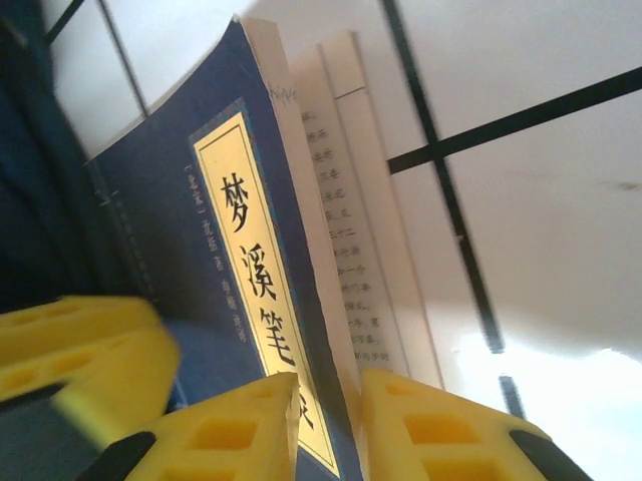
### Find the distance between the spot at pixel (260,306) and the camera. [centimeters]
Approx. 10.2 centimeters

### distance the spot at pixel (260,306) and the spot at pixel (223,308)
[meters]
Approx. 0.024 meters

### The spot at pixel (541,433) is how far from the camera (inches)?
Approx. 2.5 inches

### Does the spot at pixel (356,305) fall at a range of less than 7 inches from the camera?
Yes

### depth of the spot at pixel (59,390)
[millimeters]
Approx. 96 millimeters

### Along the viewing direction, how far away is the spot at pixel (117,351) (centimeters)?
Approx. 11.4 centimeters

